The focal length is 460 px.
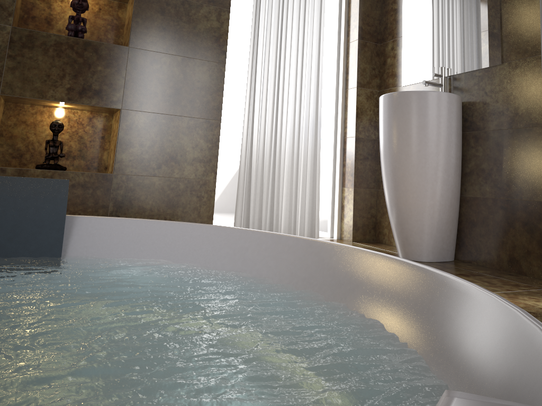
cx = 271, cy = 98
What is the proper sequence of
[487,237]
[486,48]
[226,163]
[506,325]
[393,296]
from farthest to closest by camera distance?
[226,163] > [486,48] > [487,237] > [393,296] > [506,325]

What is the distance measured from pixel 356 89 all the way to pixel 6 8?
2.21 metres

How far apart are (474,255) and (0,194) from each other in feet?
7.43

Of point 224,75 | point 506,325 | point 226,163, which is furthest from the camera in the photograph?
point 226,163

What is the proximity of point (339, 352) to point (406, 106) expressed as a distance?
182 centimetres

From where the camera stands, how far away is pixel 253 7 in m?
2.94

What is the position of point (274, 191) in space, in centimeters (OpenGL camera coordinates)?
(2, -58, -283)

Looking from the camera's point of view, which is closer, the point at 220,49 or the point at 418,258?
the point at 418,258

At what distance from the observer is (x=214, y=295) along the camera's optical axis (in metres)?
1.12

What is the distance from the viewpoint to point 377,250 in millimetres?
2759

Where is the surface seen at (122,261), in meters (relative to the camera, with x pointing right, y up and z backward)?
(-0.48, -0.53, -1.47)

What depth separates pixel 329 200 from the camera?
10.8 ft

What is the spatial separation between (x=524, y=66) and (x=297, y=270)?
173cm

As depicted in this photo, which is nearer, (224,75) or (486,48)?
(486,48)

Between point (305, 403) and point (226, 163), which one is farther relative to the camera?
point (226, 163)

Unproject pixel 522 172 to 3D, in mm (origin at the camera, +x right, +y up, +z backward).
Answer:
(1251, -369, -2274)

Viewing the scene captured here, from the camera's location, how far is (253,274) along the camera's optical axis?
4.57ft

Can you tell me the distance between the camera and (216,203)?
525 centimetres

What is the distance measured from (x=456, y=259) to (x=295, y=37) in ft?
5.42

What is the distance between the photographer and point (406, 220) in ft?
7.99

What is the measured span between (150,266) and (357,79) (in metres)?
2.23

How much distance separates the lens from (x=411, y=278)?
3.30 feet

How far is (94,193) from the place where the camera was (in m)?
2.42
